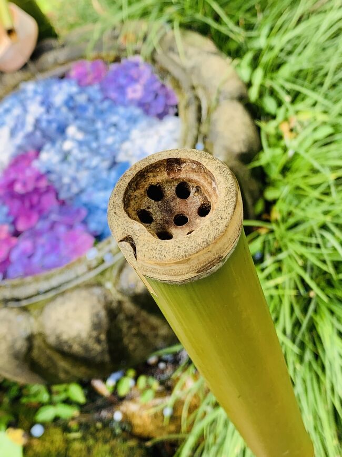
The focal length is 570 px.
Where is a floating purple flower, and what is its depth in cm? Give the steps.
Position in the image: (50, 242)
Edges: (6, 272), (86, 213)
Size in pixels = √((86 - 6)² + (272 - 213)²) = 99 px
Actual size ≈ 14.8 cm
Distance from the camera = focal length × actual size / size in pixels = 570 × 14.8 / 99 = 85.2 cm
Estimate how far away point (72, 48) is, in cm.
103.0
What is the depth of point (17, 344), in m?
0.695
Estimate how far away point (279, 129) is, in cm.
85.6
